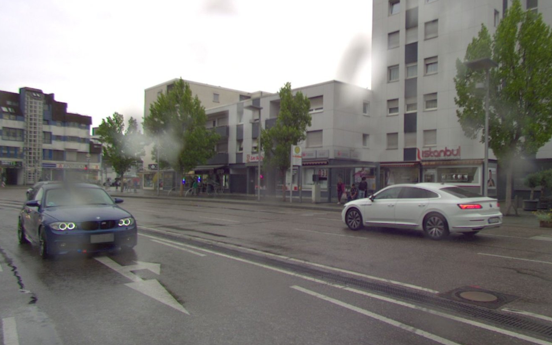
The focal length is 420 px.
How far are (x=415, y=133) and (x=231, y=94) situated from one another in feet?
117

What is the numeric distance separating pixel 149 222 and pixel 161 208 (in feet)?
27.1

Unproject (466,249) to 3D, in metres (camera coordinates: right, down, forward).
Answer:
(4.37, 1.72, 9.32)

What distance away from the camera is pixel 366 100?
35.4m

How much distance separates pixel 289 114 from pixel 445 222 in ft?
63.8

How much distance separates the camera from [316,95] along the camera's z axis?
34.2 metres

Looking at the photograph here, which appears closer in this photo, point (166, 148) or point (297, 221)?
point (297, 221)

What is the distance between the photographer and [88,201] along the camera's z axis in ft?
29.9

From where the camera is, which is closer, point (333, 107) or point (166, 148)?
point (333, 107)

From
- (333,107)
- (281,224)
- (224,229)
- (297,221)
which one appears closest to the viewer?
(224,229)

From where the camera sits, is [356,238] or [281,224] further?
[281,224]

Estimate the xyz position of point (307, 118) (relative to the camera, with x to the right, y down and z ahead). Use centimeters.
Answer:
(224, -367, 2960)

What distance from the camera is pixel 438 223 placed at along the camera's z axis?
33.6 ft

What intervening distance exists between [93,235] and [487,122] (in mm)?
16315

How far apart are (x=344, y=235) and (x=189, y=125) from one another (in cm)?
3076

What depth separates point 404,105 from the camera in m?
33.6

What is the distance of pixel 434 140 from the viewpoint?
103 feet

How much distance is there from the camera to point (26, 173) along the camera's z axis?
7992 centimetres

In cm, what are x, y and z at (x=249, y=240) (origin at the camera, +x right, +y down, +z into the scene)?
(-65, 167, 1069)

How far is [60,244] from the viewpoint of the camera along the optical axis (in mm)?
8719

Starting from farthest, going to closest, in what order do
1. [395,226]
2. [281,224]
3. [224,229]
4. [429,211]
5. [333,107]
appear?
1. [333,107]
2. [281,224]
3. [224,229]
4. [395,226]
5. [429,211]

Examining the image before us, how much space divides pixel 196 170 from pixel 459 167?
76.4 feet

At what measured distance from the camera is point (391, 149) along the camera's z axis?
1356 inches
